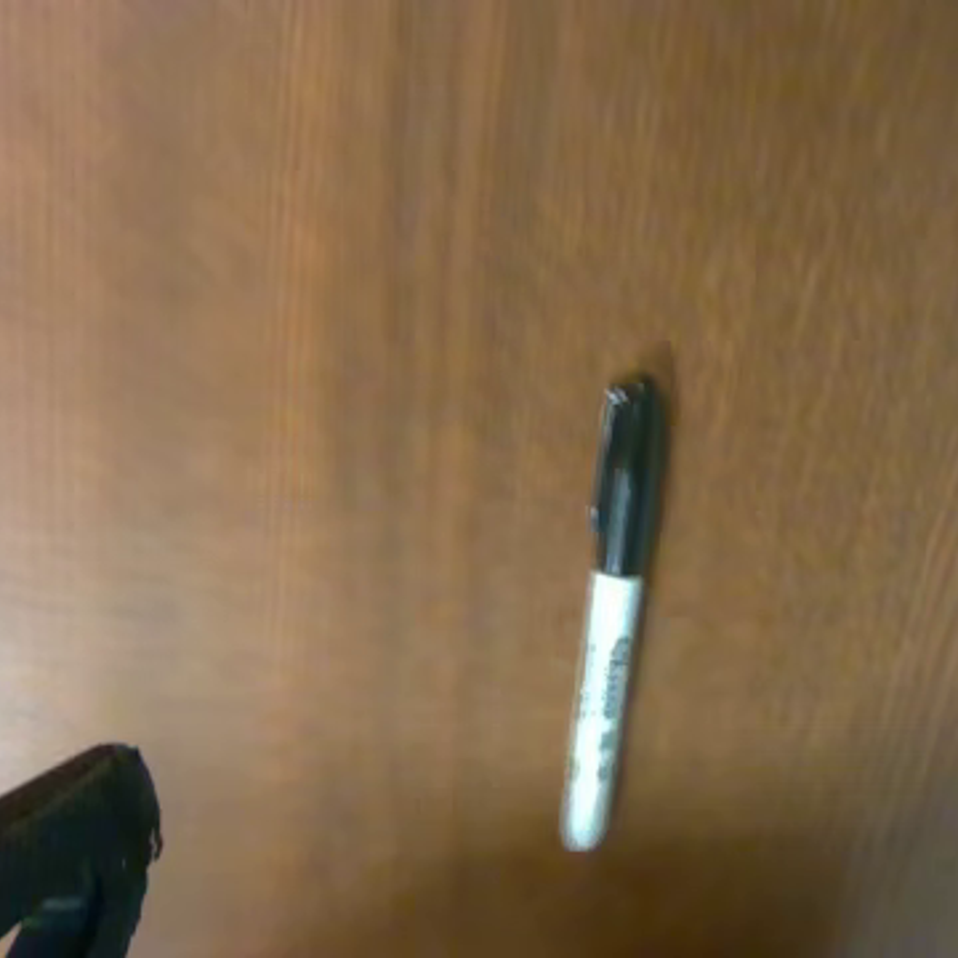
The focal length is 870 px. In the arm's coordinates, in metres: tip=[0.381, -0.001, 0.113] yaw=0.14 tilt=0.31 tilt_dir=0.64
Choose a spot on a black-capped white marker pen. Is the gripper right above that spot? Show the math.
Black-capped white marker pen: at (629, 443)
Where the gripper would land: (444, 461)
Gap right in the image ≈ 0.045 m
Gap up in the image ≈ 0.004 m
Image right, in the arm's axes = (cos(yaw), sin(yaw)) = (cos(0.14), sin(0.14)) = (0.990, 0.140)
Image up, in the arm's axes = (-sin(yaw), cos(yaw)) = (-0.140, 0.990)
Move = gap right * image right + gap up * image up = 0.045 * (0.990, 0.140) + 0.004 * (-0.140, 0.990) = (0.044, 0.010) m
Goal = tip + move = (0.381, -0.001) + (0.044, 0.010) = (0.425, 0.009) m
Length of the move = sqrt(0.044^2 + 0.010^2) = 0.045 m
Lined up (within 0.02 m)? 0.045 >= 0.02, so no
